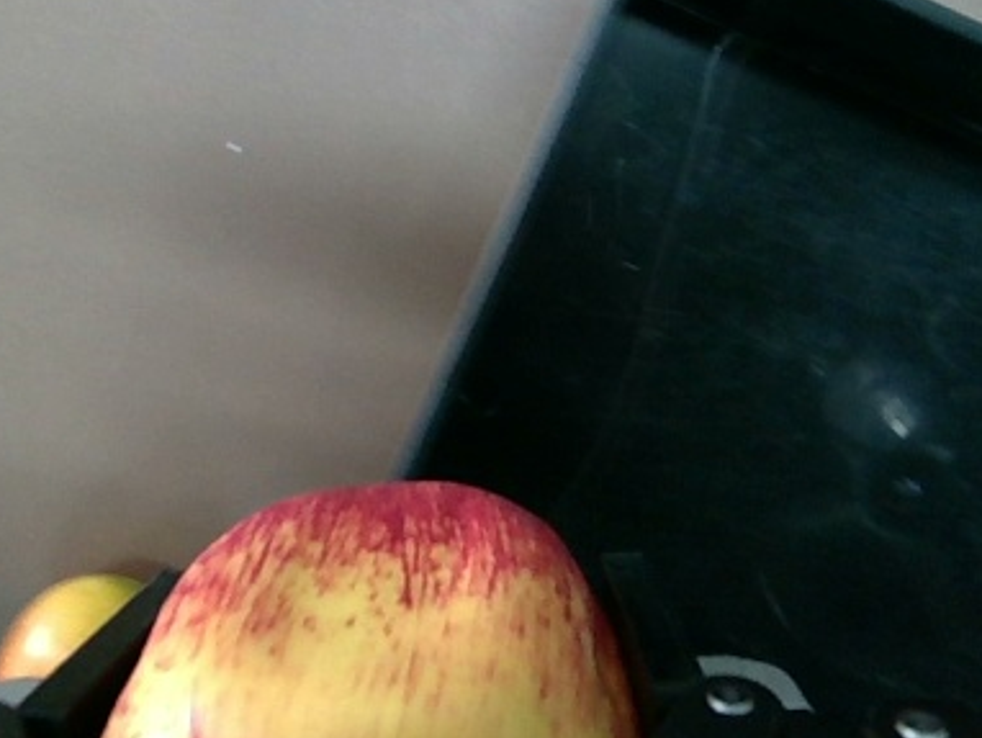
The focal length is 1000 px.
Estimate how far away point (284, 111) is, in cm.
30.3
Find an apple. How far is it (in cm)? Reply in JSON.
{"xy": [381, 657], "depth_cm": 10.7}
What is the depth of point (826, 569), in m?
0.325
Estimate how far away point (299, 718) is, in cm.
10.2
